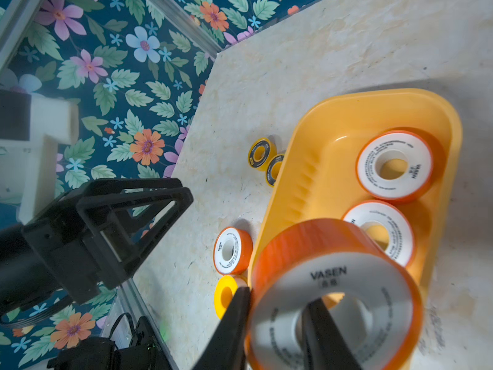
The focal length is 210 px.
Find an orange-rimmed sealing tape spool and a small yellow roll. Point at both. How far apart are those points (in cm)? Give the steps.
Orange-rimmed sealing tape spool: at (233, 245), depth ≈ 34.5 cm
Small yellow roll: at (227, 285), depth ≈ 30.7 cm
Difference across the image ≈ 4.5 cm
Depth difference = 34.5 - 30.7 = 3.8 cm
Straight-line distance = √(difference across the image² + depth difference²) = √(4.5² + 3.8²) = 5.9 cm
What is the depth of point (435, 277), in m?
0.186
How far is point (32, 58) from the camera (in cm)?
45.3
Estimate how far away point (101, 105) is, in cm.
54.6
